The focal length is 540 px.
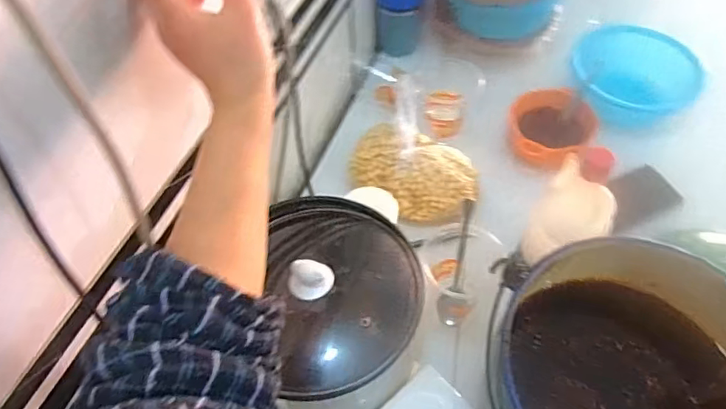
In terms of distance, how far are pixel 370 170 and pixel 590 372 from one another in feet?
1.237

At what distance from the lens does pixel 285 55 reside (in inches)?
25.05

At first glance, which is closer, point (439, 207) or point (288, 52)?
point (288, 52)

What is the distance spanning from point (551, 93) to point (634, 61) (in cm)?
14.8

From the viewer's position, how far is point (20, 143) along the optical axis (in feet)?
1.093

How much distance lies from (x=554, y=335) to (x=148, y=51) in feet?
1.534

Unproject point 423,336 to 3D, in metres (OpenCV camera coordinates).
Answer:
(0.075, 0.164, 0.671)

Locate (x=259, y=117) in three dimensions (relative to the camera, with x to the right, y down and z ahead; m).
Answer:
(-0.071, -0.060, 0.372)

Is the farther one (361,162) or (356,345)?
(361,162)

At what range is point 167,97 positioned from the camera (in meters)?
0.462

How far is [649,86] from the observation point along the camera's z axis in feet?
2.696

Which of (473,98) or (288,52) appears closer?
(288,52)

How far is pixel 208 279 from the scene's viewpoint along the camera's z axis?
1.037 ft

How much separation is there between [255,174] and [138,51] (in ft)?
0.474

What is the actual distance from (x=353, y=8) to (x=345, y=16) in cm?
2.5

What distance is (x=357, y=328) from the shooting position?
0.652m

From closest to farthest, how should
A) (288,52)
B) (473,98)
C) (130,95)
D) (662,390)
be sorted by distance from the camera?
(130,95), (662,390), (288,52), (473,98)

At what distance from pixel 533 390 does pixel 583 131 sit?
44.6cm

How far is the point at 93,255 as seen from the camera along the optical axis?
43.0 centimetres

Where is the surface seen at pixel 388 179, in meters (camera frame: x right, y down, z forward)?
(0.036, -0.036, 0.753)

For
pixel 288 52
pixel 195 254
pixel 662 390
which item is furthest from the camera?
pixel 288 52

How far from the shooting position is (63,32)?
13.66 inches

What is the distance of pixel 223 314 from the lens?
312 millimetres
